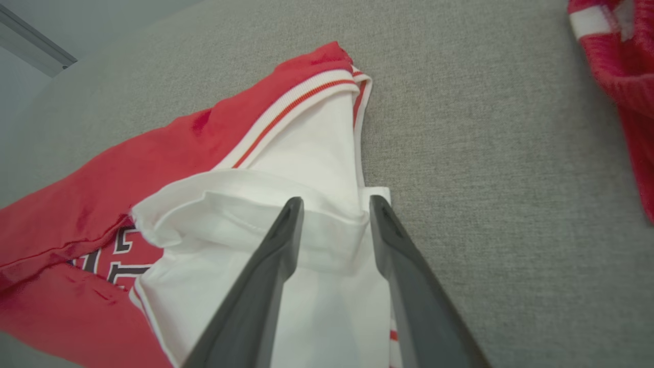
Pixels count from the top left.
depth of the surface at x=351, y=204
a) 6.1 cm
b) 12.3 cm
b) 12.3 cm
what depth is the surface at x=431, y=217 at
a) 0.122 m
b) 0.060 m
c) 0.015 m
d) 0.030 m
a) 0.122 m
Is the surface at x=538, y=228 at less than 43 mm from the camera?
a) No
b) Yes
a) No
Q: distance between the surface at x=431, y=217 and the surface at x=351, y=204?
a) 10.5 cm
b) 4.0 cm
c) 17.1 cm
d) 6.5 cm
b) 4.0 cm
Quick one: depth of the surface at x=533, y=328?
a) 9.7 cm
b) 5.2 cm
a) 9.7 cm
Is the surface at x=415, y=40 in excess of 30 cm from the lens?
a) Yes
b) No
b) No
